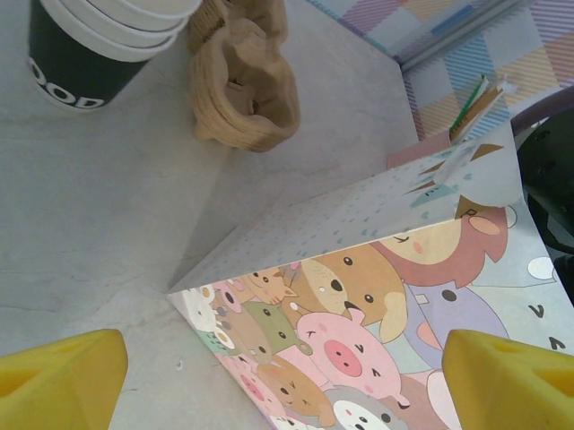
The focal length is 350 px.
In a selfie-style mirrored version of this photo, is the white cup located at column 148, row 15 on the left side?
no
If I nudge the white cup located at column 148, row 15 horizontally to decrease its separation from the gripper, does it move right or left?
right
